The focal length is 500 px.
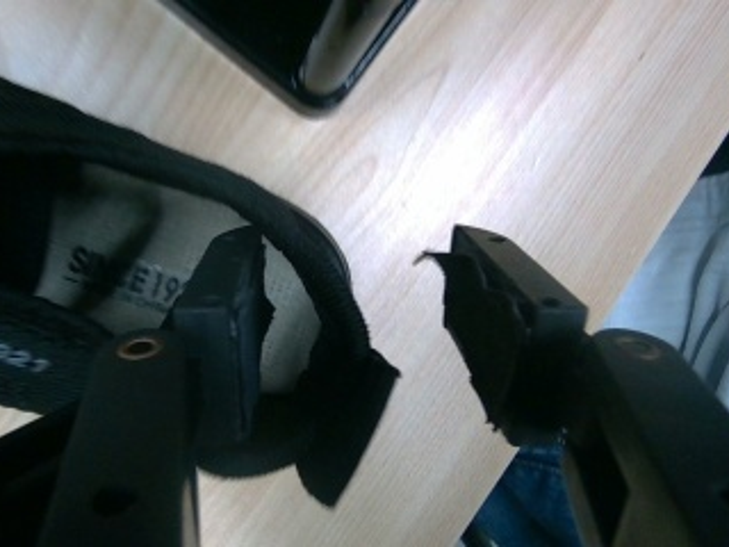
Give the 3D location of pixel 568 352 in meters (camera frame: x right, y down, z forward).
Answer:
(0.033, 0.013, 0.083)

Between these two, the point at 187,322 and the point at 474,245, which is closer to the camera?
the point at 187,322

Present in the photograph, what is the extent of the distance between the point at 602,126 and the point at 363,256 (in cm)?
12.2

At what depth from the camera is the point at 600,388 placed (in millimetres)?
72

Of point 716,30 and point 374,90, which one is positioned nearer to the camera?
point 374,90

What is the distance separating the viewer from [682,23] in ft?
0.76

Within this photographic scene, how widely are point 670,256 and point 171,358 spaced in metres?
0.32

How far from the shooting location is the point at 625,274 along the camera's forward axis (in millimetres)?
231

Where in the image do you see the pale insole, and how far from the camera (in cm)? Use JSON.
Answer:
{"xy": [94, 258], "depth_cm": 16.8}

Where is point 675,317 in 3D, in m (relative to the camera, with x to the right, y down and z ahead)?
(0.182, 0.026, 0.307)

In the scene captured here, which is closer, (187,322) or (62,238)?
(187,322)

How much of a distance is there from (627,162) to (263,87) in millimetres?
162

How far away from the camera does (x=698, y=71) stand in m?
0.24

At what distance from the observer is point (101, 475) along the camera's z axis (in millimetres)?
51

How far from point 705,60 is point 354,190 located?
0.577 ft

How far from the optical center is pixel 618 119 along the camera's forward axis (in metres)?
0.23

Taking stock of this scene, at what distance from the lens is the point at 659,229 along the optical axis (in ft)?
0.77

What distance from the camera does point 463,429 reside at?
0.701 ft
